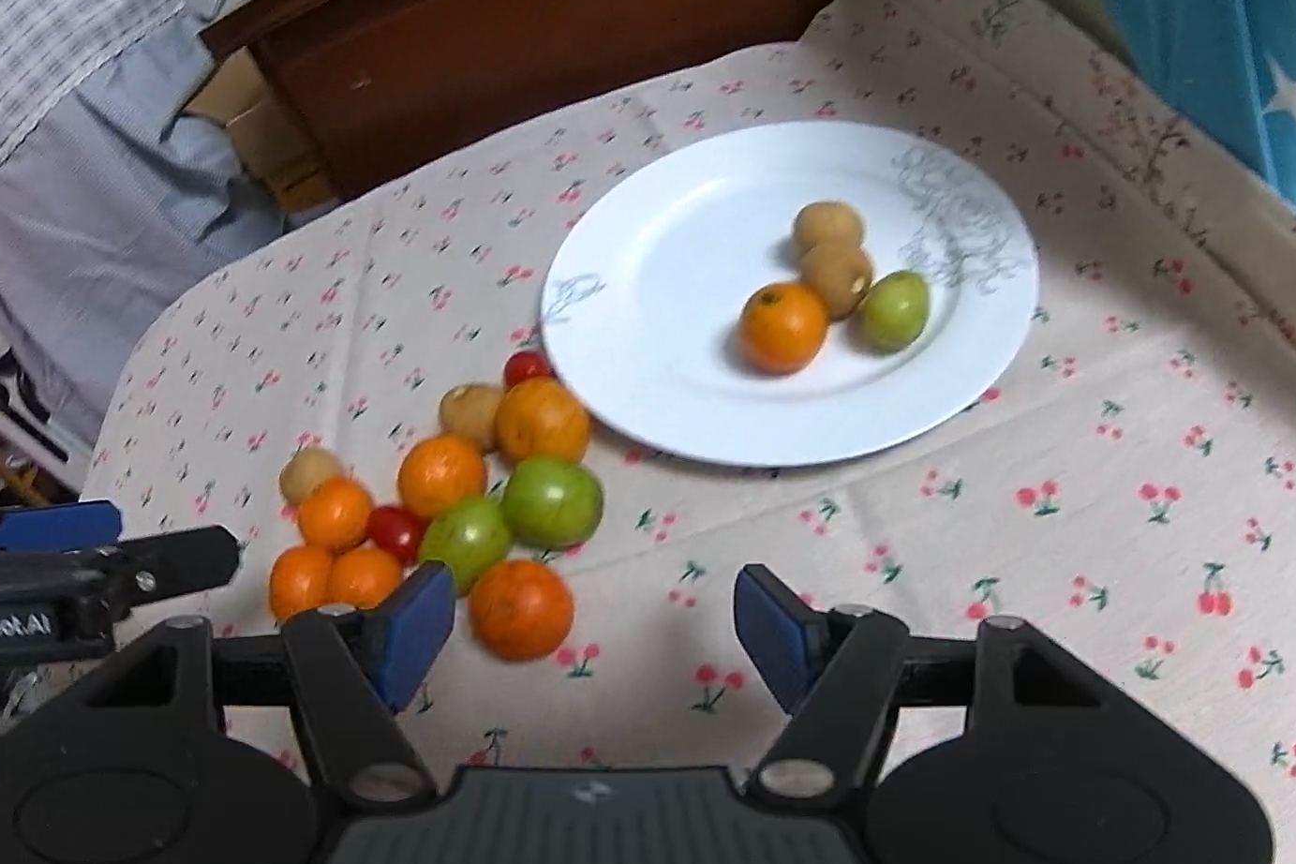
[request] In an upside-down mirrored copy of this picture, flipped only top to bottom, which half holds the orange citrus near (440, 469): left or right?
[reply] left
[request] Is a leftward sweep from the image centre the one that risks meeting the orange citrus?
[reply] yes
